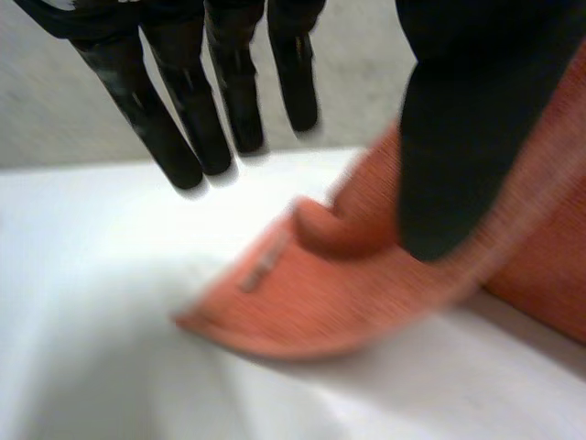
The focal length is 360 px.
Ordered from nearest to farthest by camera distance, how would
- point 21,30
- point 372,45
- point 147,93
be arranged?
point 147,93
point 21,30
point 372,45

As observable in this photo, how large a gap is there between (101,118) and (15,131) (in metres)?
0.11

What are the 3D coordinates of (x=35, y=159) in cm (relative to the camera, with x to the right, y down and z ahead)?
(-38.6, -9.4, 53.1)

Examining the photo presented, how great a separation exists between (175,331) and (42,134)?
463 millimetres

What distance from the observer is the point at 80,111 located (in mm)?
528

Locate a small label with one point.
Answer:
(261, 266)

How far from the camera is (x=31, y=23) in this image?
46.7cm

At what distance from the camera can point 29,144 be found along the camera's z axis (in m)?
0.52

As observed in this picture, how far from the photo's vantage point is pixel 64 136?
53.5cm

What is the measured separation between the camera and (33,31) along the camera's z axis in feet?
1.54

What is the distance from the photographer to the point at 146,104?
0.12 metres

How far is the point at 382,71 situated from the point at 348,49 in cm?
9.8

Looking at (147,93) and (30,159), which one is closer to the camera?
(147,93)

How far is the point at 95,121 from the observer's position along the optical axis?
0.54m

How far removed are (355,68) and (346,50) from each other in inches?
1.57

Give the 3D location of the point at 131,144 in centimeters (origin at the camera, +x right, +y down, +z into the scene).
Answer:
(-26.2, -12.7, 57.6)

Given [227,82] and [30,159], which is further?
[30,159]

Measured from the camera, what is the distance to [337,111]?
73.8 cm
